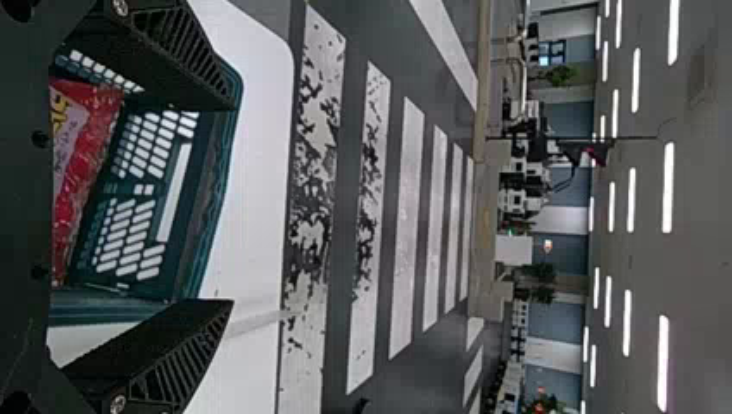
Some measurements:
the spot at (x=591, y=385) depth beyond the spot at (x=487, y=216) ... 348 cm
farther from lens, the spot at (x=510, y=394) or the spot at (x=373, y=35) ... the spot at (x=510, y=394)
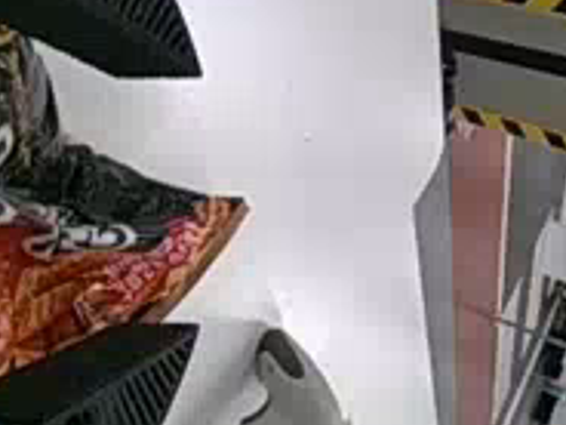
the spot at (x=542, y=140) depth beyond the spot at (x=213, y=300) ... 218 cm
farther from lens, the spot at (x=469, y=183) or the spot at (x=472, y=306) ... the spot at (x=472, y=306)
